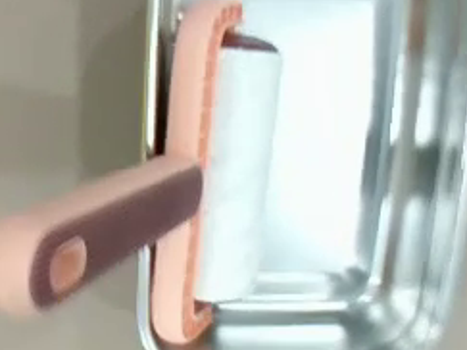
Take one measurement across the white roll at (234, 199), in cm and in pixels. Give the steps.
Physical size ~ 10.2 cm
Opposite edges: (224, 301), (251, 39)
Size in the image = sqrt((251 - 224)**2 + (301 - 39)**2) = 263 px
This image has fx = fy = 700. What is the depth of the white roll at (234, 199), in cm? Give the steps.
Depth = focal length * physical size / size in the image = 700 * 10.2 / 263 = 27.1 cm
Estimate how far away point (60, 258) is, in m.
0.155
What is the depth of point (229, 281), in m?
0.274
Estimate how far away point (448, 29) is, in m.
0.265
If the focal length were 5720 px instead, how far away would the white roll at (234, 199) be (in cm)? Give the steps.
Depth = focal length * physical size / size in the image = 5720 * 10.2 / 263 = 221.8 cm
